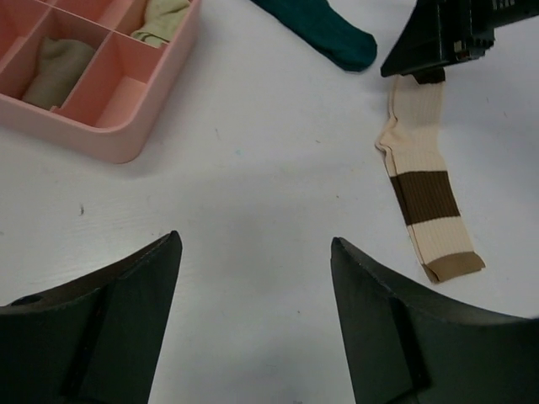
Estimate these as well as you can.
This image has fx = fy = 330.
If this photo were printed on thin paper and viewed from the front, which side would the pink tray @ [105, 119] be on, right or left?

left

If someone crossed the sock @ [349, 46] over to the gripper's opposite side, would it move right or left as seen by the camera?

left

